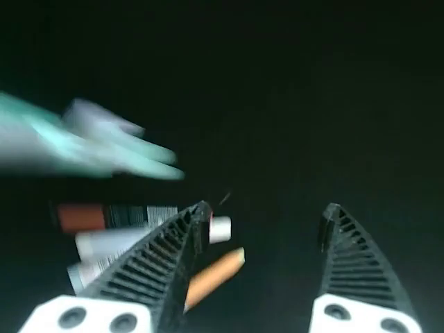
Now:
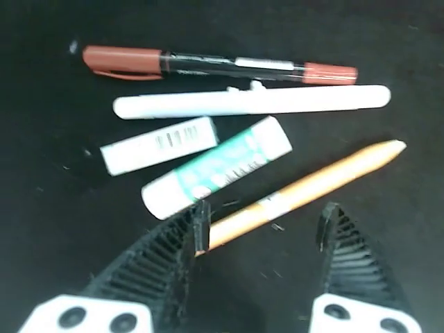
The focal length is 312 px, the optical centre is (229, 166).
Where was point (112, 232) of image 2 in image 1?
hidden
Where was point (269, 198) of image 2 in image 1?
hidden
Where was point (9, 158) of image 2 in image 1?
out of view
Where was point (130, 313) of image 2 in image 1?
on the gripper
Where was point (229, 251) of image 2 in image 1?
hidden
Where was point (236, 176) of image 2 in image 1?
hidden
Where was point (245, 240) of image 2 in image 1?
hidden
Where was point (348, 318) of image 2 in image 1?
on the gripper
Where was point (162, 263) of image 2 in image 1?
on the gripper
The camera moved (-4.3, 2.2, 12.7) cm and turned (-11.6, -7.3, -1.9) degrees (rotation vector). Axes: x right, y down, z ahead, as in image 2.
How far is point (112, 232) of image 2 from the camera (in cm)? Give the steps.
Same point in image 1: hidden, so can't triangulate
Depth by eye ≈ 19.2 cm
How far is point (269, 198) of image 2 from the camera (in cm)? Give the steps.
Same point in image 1: hidden, so can't triangulate
Depth by eye ≈ 18.1 cm
